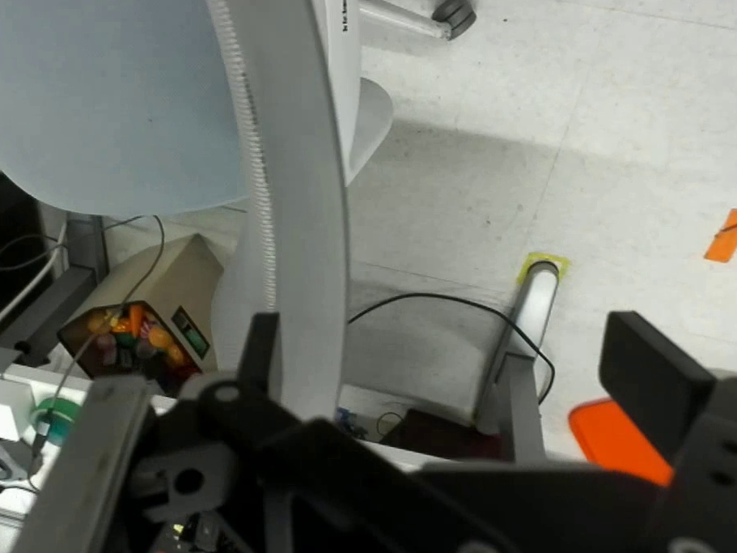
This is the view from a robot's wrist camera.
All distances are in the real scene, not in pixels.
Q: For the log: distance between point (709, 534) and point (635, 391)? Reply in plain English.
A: The distance separating point (709, 534) and point (635, 391) is roughly 0.079 m.
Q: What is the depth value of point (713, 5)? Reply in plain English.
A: Point (713, 5) lies at roughly 1.000 m from the camera.
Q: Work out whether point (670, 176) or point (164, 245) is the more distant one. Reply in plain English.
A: Of point (670, 176) and point (164, 245), the camera is farther from point (164, 245).
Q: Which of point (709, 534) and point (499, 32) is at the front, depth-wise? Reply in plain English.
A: Between point (709, 534) and point (499, 32), the one that comes first in depth is point (709, 534).
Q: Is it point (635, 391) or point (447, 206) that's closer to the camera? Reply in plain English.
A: From the camera's viewpoint, the closer of point (635, 391) and point (447, 206) is point (635, 391).
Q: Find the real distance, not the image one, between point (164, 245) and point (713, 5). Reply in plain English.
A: A string stretched from point (164, 245) to point (713, 5) would measure 1.193 m.
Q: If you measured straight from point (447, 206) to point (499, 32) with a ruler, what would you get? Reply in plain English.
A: The straight-line distance between point (447, 206) and point (499, 32) is 0.354 m.
